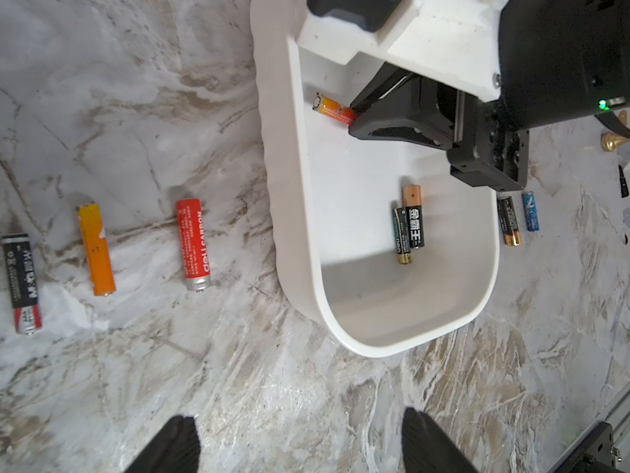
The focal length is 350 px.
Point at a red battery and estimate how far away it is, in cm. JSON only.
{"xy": [187, 208], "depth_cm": 19.4}
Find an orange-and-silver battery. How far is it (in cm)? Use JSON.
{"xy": [90, 219], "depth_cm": 17.3}
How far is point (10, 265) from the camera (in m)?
0.157
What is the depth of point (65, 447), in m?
0.172
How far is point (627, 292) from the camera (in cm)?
56.7
